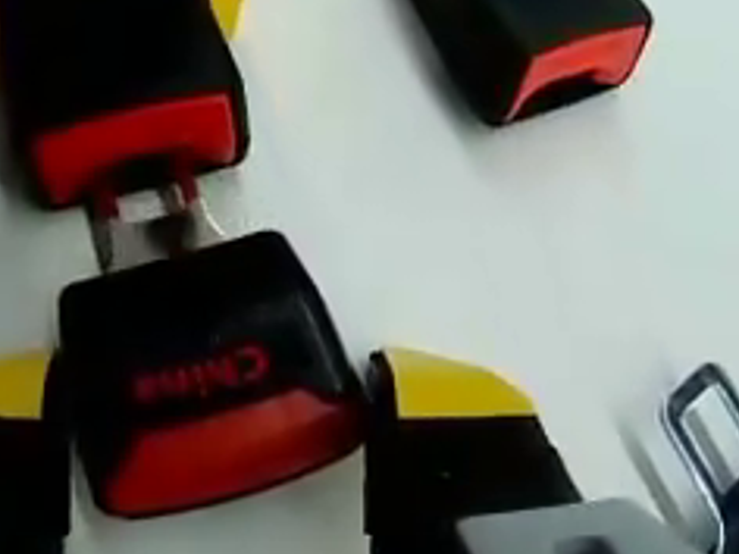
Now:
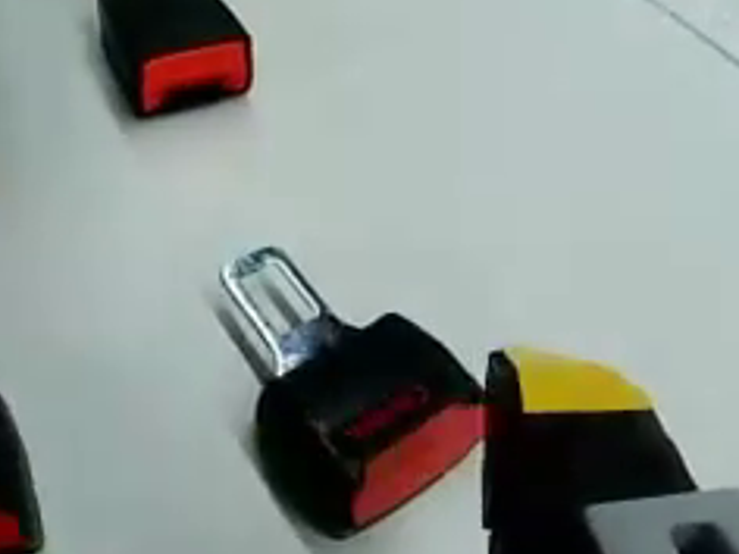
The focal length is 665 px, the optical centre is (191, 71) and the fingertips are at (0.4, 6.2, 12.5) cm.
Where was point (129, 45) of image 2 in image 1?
[478, 11]
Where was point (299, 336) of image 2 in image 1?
out of view
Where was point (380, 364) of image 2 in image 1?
out of view
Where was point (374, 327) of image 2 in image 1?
out of view
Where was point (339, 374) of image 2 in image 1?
out of view
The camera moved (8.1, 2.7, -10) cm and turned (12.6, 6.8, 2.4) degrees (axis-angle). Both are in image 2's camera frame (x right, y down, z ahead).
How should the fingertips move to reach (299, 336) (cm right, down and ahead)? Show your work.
Same point in image 1: out of view, so can't triangulate
Estimated depth ≈ 18.0 cm
Right of the camera ≈ 3.1 cm
Down from the camera ≈ 7.7 cm
Offset = (right, down, depth) − fingertips = (3.1, 7.7, 18.0) − (0.4, 6.2, 12.5) = (2.7, 1.5, 5.5) cm
Would the fingertips close on that exact spot? no
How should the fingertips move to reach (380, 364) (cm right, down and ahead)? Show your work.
Same point in image 1: out of view, so can't triangulate
Estimated depth ≈ 15.4 cm
Right of the camera ≈ 4.9 cm
Down from the camera ≈ 7.6 cm
Offset = (right, down, depth) − fingertips = (4.9, 7.6, 15.4) − (0.4, 6.2, 12.5) = (4.5, 1.4, 2.9) cm
Would the fingertips close on that exact spot? no
